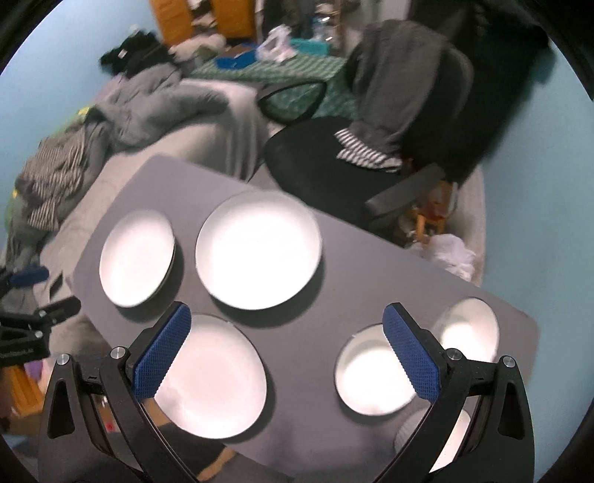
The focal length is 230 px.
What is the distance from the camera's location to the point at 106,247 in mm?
312

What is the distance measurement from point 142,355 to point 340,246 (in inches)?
11.19

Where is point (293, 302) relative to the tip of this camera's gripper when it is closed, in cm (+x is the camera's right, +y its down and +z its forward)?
(0.4, 4.2, 16.1)

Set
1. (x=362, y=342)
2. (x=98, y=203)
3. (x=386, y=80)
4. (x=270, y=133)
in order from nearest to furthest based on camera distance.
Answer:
(x=362, y=342)
(x=386, y=80)
(x=98, y=203)
(x=270, y=133)

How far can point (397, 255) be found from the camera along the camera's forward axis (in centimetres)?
30.4

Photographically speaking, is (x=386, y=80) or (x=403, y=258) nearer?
(x=403, y=258)

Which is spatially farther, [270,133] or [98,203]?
[270,133]

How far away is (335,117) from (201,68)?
1.332 metres

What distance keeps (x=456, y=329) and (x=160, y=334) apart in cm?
34.4

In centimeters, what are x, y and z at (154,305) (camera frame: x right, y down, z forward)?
(-20.6, 9.9, 29.7)

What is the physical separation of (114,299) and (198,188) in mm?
241

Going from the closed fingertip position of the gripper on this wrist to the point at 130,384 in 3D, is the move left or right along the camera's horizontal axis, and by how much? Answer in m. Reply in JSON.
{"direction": "left", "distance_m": 0.054}

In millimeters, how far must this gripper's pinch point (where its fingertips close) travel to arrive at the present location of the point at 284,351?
169

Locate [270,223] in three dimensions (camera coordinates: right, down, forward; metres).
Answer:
(-0.028, -0.026, 0.326)

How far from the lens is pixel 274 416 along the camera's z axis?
0.748 ft

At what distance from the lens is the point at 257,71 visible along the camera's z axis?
115.5 cm

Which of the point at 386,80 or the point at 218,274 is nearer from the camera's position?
the point at 218,274

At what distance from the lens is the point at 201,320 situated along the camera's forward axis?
0.849ft

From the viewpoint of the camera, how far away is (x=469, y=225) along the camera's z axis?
0.747 metres

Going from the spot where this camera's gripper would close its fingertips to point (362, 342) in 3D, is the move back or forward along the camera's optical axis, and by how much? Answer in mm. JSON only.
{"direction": "forward", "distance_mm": 120}

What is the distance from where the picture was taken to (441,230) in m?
0.747

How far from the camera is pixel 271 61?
3.973 feet

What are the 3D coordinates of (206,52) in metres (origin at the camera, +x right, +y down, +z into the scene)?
(-0.664, -1.511, 1.282)

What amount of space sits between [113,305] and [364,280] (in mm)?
410

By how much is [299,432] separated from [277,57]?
1768 millimetres

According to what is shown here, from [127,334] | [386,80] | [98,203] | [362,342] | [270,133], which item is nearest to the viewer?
[362,342]

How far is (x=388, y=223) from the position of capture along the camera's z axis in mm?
571
